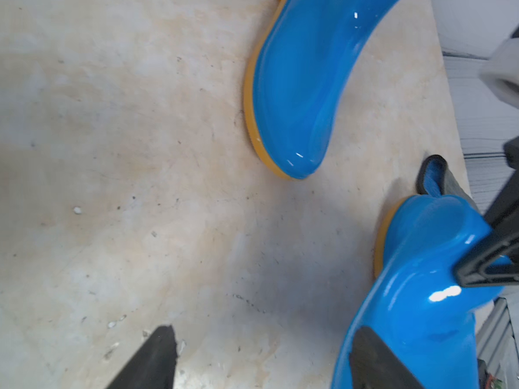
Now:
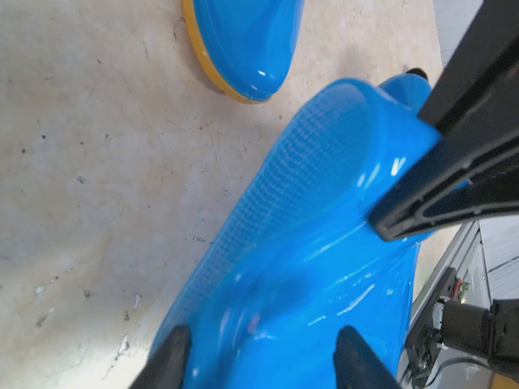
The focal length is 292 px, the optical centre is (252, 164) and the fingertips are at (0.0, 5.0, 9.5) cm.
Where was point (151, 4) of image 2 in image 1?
[220, 100]
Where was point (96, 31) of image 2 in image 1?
[180, 120]
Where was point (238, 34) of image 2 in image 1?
[286, 126]
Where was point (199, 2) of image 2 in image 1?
[257, 100]
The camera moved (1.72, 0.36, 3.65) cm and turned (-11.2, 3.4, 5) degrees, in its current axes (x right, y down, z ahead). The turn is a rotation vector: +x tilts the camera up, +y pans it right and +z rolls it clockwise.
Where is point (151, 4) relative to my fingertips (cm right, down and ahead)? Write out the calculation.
In image 1: (220, 100)
Lens distortion: small
Without the rotation = (220, 100) rotated by (11.2, -3.4, -5) degrees = (191, 40)
Shift in x = 191 - 151 = 40 px
Pixels from centre = 191 - 252 = -61 px
Depth = (focal length * move right - pixels from centre * move ahead) / shift = (292 * 1.72 - (-61) * 3.65) / 40 = (502.24 - (-222.65)) / 40 = 724.89 / 40 = 18.1 cm
Right of the camera ≈ -6.3 cm
Down from the camera ≈ -9.3 cm
From the fingertips = (right, down, depth) - fingertips = (-6.3, -9.3, 18.1) - (0.0, 5.0, 9.5) = (-6.3, -14.3, 8.6) cm
Would the fingertips close on that exact spot? no
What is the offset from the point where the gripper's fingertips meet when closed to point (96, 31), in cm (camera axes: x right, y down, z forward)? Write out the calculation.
In image 1: (180, 120)
Lens distortion: small
Without the rotation = (180, 120) rotated by (11.2, -3.4, -5) degrees = (151, 66)
Shift in x = 151 - 96 = 55 px
Pixels from centre = 151 - 252 = -101 px
Depth = (focal length * move right - pixels from centre * move ahead) / shift = (292 * 1.72 - (-101) * 3.65) / 55 = (502.24 - (-368.65)) / 55 = 870.89 / 55 = 15.8 cm
Right of the camera ≈ -8.4 cm
Down from the camera ≈ -6.7 cm
From the fingertips = (right, down, depth) - fingertips = (-8.4, -6.7, 15.8) - (0.0, 5.0, 9.5) = (-8.4, -11.7, 6.3) cm
Would the fingertips close on that exact spot? no
